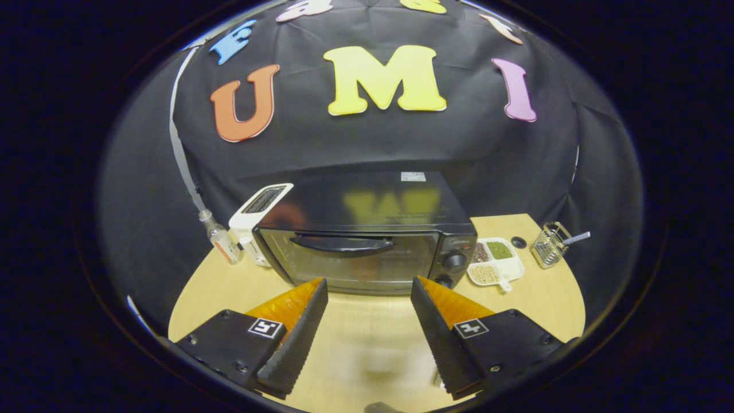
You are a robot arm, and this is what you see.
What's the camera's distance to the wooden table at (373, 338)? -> 24.0cm from the camera.
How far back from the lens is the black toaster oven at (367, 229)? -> The camera is 22.5cm from the black toaster oven at (367, 229).
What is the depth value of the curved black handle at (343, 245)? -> Depth: 21.8cm.
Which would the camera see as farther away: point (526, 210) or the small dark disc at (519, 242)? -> I'd go with point (526, 210).
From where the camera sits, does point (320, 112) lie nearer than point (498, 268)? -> No.
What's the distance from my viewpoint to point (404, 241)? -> It's about 22.4cm away.
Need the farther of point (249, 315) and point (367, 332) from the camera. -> I'd go with point (367, 332).
